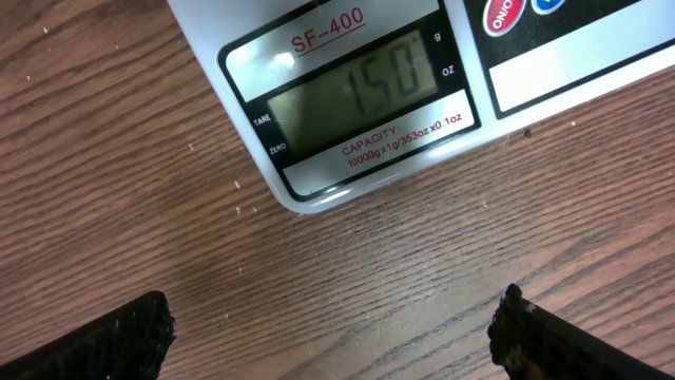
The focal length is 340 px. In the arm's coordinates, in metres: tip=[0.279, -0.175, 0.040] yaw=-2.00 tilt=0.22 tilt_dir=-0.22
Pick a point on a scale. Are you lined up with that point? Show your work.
Scale: at (369, 86)
Going straight down, the gripper lands at: (342, 243)
Gap right in the image ≈ 0.009 m
Gap up in the image ≈ 0.062 m
Image right, in the arm's axes = (cos(yaw), sin(yaw)) = (cos(-2.00), sin(-2.00)) = (-0.416, -0.909)
Image up, in the arm's axes = (-sin(yaw), cos(yaw)) = (0.909, -0.416)
Move = gap right · image right + gap up · image up = 0.009 · (-0.416, -0.909) + 0.062 · (0.909, -0.416) = (0.053, -0.034) m
Goal = tip + move = (0.279, -0.175) + (0.053, -0.034) = (0.332, -0.209) m
Length of the move = √(0.053² + (-0.034)²) = 0.063 m
Lined up (within 0.02 m)? 0.063 ≥ 0.02, so no
